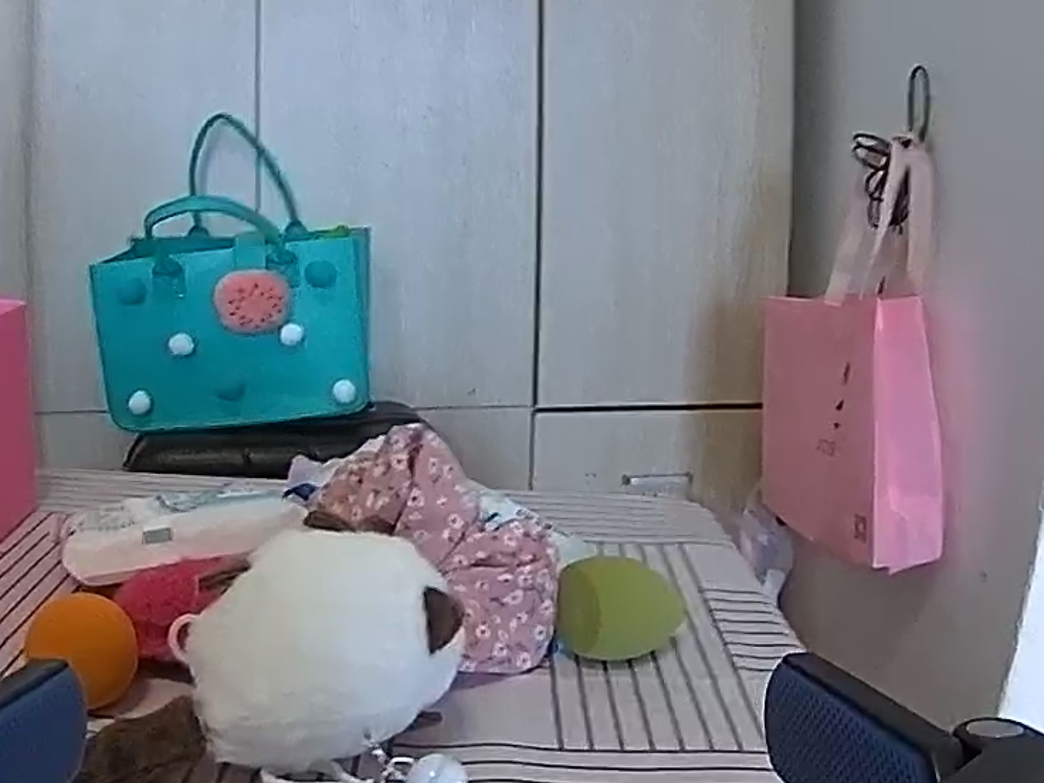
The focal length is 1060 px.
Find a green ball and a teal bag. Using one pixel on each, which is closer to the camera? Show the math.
Green ball: pixel (614, 607), depth ≈ 38.0 cm
Teal bag: pixel (212, 325), depth ≈ 112.6 cm
Compare the depths: 38.0 < 112.6
Closer to the camera: green ball
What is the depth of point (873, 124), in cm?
111.8
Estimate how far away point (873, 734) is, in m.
0.10
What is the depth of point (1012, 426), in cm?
81.4
